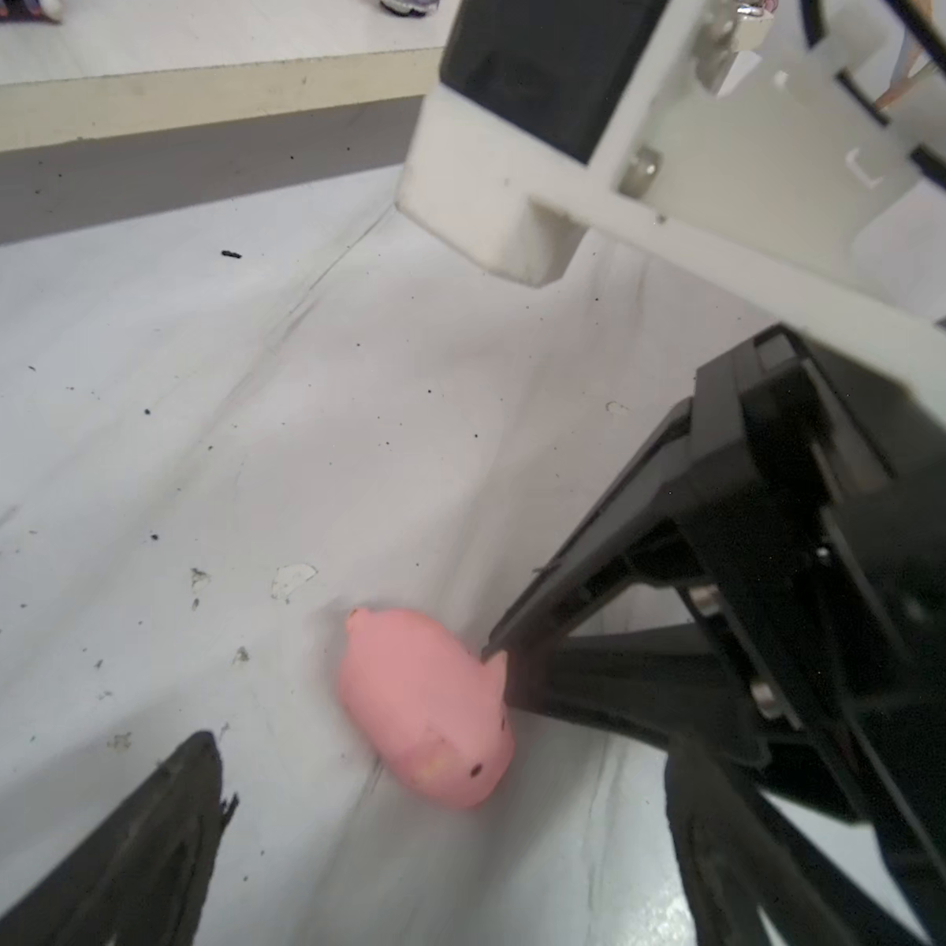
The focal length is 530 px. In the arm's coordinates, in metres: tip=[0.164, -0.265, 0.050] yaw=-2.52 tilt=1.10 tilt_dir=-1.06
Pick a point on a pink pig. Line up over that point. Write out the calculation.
Pink pig: at (418, 694)
Spot straight below the gripper: (416, 786)
Offset right in the image ≈ -0.001 m
Offset up in the image ≈ 0.016 m
Image right, in the arm's axes = (cos(yaw), sin(yaw)) = (cos(-2.52), sin(-2.52)) = (-0.813, -0.582)
Image up, in the arm's axes = (-sin(yaw), cos(yaw)) = (0.582, -0.813)
Move = offset right × image right + offset up × image up = -0.001 × (-0.813, -0.582) + 0.016 × (0.582, -0.813) = (0.010, -0.012) m
Target = tip + move = (0.164, -0.265) + (0.010, -0.012) = (0.174, -0.277) m
Distance to move = √(0.010² + (-0.012)²) = 0.016 m
Lined up to begin with (within 0.02 m)? 0.016 < 0.02, so yes
